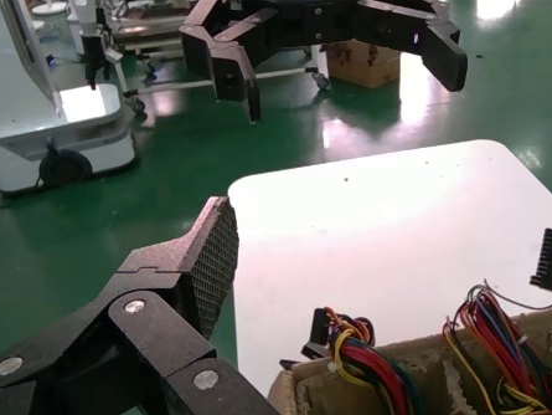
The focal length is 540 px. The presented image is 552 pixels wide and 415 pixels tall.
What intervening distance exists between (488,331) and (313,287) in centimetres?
43.6

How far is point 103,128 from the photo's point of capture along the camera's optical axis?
2324 mm

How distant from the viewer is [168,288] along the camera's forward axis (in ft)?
0.371

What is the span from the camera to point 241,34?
0.294 meters

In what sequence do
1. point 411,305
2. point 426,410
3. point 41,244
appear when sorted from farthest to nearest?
1. point 41,244
2. point 411,305
3. point 426,410

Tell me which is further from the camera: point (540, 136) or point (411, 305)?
point (540, 136)

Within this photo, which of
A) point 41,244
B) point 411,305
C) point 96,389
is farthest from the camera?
point 41,244

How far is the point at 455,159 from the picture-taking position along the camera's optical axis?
980 millimetres

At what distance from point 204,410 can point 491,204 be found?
86.0 cm

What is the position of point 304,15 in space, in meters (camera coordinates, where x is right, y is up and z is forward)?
(0.017, 0.113, 0.316)

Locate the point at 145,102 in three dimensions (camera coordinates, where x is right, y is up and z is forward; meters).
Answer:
(-0.683, 0.568, 3.048)

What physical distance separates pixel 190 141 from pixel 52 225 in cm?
72.7

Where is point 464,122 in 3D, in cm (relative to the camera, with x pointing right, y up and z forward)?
(90.5, 40.8, 248.0)

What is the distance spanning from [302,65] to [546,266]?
2.981 metres

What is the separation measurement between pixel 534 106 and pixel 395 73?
2.665 feet

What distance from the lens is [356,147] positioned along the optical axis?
94.88 inches

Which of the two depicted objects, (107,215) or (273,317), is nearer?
(273,317)

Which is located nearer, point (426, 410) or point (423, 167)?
point (426, 410)

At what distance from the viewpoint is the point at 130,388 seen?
0.107 m

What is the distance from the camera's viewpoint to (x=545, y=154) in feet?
7.073

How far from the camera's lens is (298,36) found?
12.97 inches

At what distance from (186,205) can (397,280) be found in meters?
1.530

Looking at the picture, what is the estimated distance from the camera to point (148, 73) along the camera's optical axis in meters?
3.271
